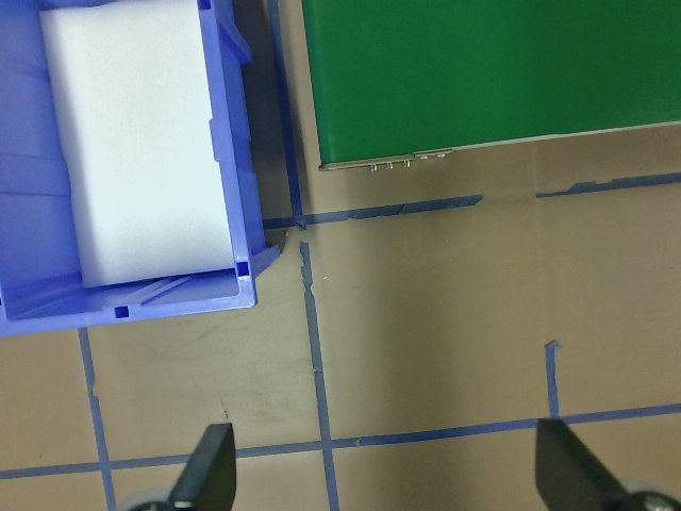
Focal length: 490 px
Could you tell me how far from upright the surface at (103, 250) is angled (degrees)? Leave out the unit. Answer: 89
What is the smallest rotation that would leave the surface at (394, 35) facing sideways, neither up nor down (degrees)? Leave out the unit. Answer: 90
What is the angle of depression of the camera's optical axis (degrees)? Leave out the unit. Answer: 83
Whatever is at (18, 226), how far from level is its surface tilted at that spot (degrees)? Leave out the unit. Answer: 88
